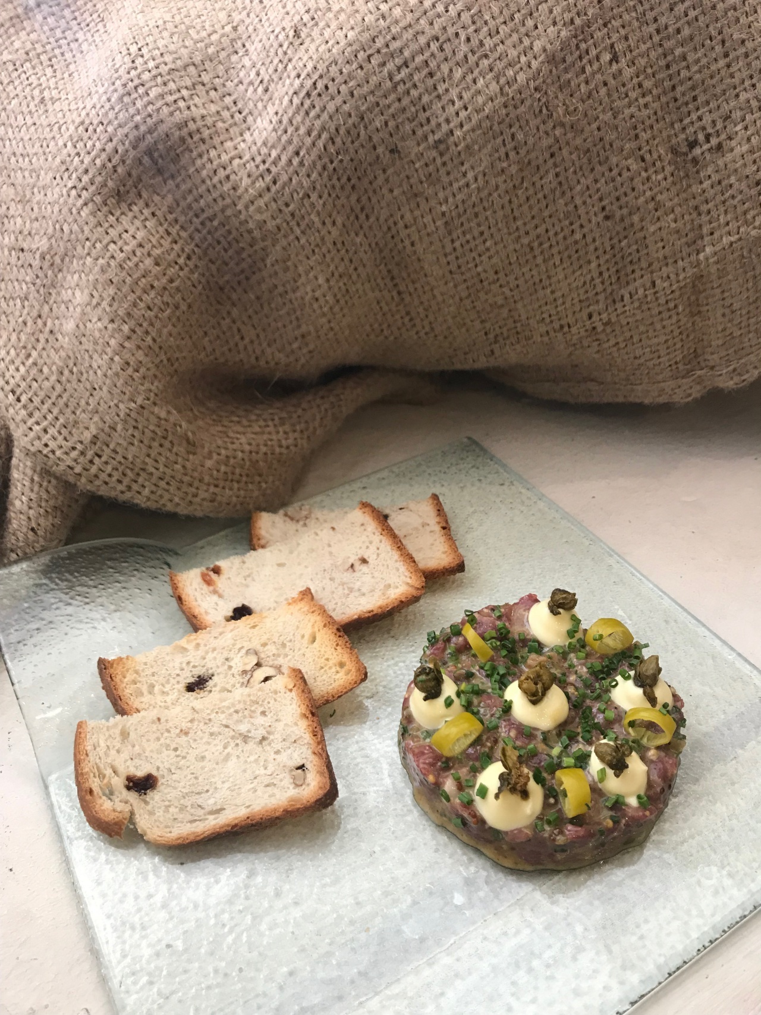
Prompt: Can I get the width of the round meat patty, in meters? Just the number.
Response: 0.090

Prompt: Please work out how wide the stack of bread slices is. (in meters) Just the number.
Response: 0.091

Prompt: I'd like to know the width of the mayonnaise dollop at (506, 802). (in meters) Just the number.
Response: 0.020

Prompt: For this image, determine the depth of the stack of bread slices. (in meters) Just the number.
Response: 0.450

